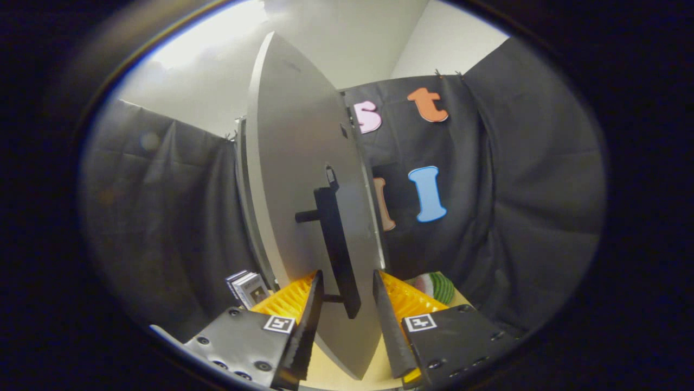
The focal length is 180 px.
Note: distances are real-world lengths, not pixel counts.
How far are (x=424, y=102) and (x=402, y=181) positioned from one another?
495 millimetres

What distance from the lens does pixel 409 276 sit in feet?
2.646

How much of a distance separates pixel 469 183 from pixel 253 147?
0.861 m

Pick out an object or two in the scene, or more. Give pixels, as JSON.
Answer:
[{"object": "dark bar handle", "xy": [338, 250]}, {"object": "shoe cabinet door", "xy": [304, 179]}]

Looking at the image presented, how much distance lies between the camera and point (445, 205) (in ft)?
2.502

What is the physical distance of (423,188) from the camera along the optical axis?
2.547 ft

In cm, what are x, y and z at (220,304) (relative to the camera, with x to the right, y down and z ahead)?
(-72.4, 64.5, 61.1)

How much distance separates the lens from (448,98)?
2.217 feet

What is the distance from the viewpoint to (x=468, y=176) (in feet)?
2.292

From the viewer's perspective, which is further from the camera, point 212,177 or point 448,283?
point 212,177

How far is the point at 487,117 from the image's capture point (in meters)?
0.576

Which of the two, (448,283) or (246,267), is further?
(246,267)

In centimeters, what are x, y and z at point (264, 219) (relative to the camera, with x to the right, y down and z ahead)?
(-6.1, 1.4, 11.4)

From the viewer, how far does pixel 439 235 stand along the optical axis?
0.778m

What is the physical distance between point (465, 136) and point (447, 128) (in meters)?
0.102

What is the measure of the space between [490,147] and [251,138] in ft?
3.084

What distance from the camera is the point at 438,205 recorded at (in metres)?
0.771
